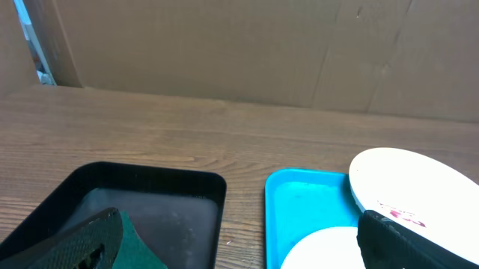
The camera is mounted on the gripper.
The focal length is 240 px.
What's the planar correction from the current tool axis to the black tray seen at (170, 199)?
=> left 0.091 metres / down 0.143 metres
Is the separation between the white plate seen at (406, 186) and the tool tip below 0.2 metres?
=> no
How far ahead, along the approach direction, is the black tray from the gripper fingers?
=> approx. 0.177 metres
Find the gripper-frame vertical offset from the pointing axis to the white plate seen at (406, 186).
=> down 0.157 metres
